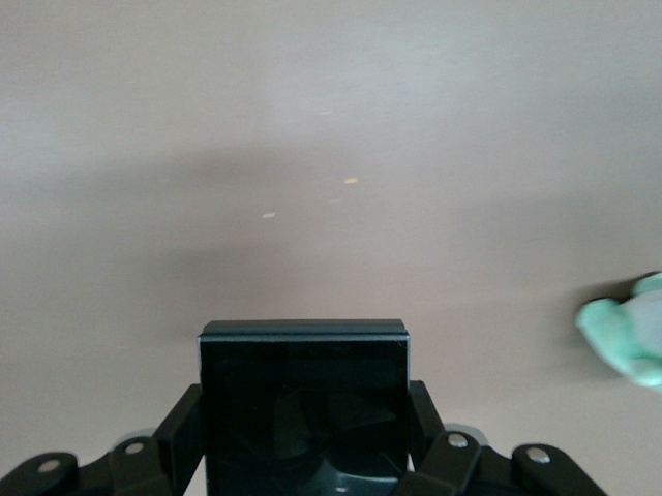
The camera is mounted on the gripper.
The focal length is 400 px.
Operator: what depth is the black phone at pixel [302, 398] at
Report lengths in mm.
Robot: Roughly 142 millimetres from the viewpoint.
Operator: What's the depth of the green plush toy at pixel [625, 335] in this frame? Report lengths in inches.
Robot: Approximately 14.6 inches.
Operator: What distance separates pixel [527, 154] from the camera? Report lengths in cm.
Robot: Close to 36.8 centimetres.
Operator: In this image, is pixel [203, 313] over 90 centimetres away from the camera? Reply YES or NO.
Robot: NO
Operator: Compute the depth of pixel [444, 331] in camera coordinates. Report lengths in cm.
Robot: It's roughly 42.0 centimetres from the lens.
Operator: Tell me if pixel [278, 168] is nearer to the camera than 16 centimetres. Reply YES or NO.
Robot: NO
